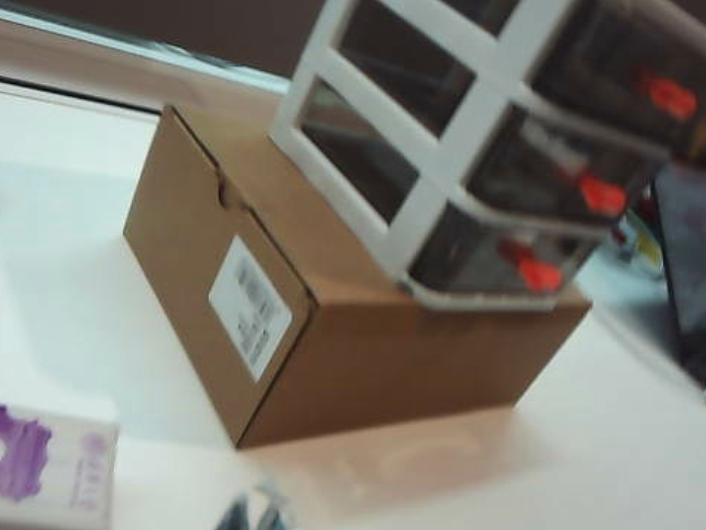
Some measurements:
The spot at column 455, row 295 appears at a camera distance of 13 inches.
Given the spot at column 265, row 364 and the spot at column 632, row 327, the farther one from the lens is the spot at column 632, row 327.
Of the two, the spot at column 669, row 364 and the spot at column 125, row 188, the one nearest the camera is the spot at column 125, row 188.
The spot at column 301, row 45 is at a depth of 31 inches.
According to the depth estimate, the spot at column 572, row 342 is 24 inches from the camera.
